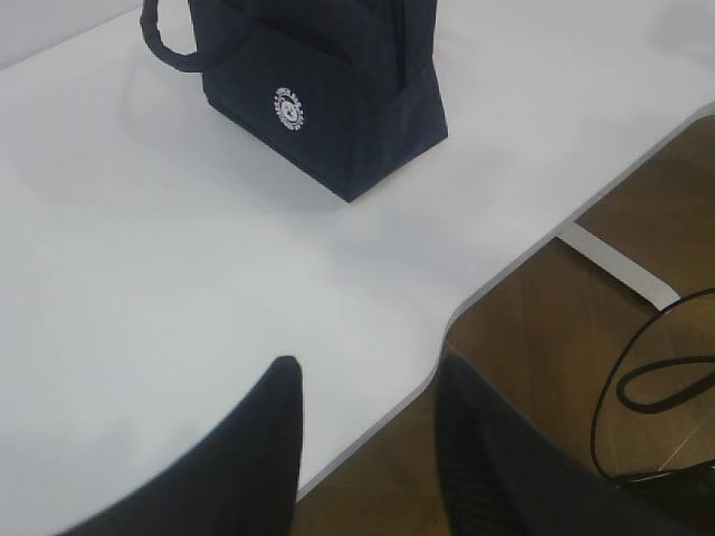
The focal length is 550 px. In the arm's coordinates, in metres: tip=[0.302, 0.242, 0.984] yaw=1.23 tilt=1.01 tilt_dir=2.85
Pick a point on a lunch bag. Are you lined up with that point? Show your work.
Lunch bag: pixel (325, 91)
Going straight down, the gripper lands: below the picture
Gap right in the picture ≈ -0.040 m
Gap up in the picture ≈ 0.285 m
Picture right, in the arm's axes = (cos(yaw), sin(yaw)) = (cos(1.23), sin(1.23)) = (0.334, 0.942)
Picture up, in the arm's axes = (-sin(yaw), cos(yaw)) = (-0.942, 0.334)
Move = gap right × picture right + gap up × picture up = -0.040 × (0.334, 0.942) + 0.285 × (-0.942, 0.334) = (-0.282, 0.058) m
Goal = tip + move = (0.302, 0.242) + (-0.282, 0.058) = (0.020, 0.300) m
Length of the move = √((-0.282)² + 0.058²) = 0.288 m
Lined up (within 0.02 m)? 0.288 ≥ 0.02, so no
